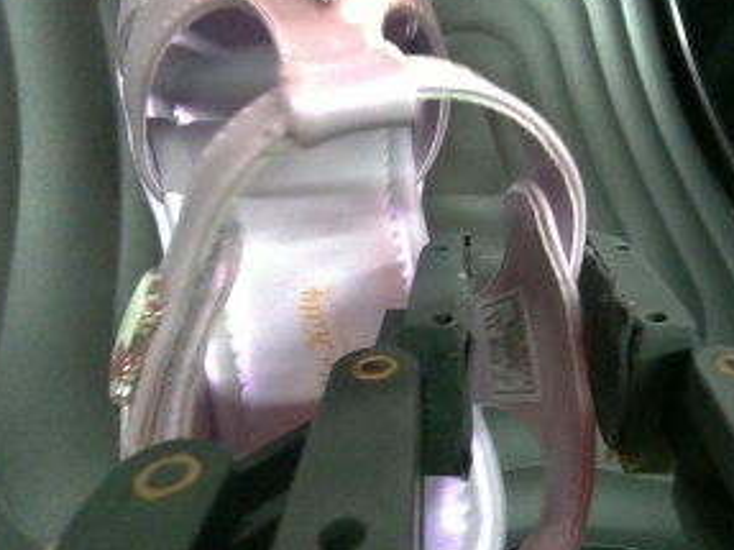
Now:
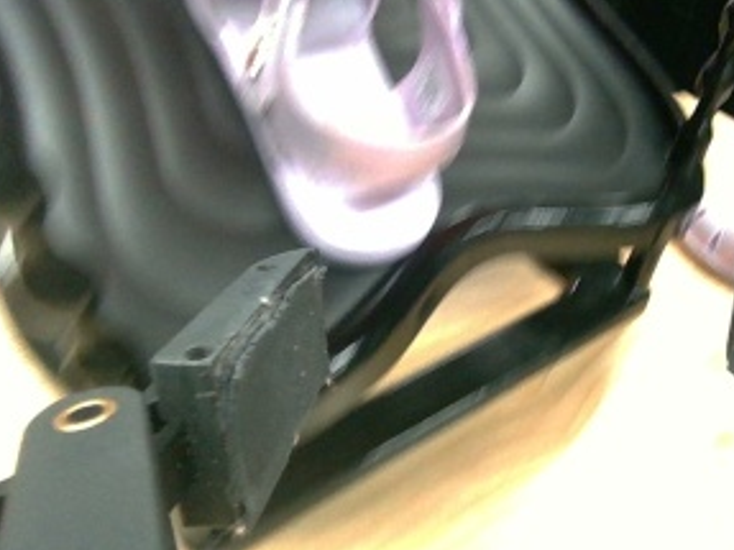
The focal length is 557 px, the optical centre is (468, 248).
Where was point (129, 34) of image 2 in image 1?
[31, 154]
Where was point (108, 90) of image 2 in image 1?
out of view
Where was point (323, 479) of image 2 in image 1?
out of view
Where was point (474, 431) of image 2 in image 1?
out of view
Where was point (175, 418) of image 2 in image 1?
on the gripper
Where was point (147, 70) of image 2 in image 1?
[38, 221]
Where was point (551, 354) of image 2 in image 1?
out of view
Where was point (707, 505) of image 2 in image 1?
out of view
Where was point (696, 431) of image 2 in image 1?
out of view
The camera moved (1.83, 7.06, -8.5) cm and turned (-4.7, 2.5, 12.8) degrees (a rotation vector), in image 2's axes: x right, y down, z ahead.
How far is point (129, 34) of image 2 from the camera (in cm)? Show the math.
In image 1: (31, 154)
Lens distortion: small
Corrected for the turn = (31, 154) rotated by (4.7, -2.5, -12.8) degrees = (-30, 210)
Parallax in y = 210 − 34 = 176 px
Pixels from centre = 210 − 248 = -38 px
Depth = (focal length × move down − pixels from centre × move ahead) ÷ parallax = (557 × 7.06 − (-38) × (-8.5)) ÷ 176 = (3932.42 − 323) ÷ 176 = 3609.42 ÷ 176 = 20.5 cm
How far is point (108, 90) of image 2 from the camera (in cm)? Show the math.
In image 1: out of view, so can't triangulate
Depth ≈ 19.3 cm
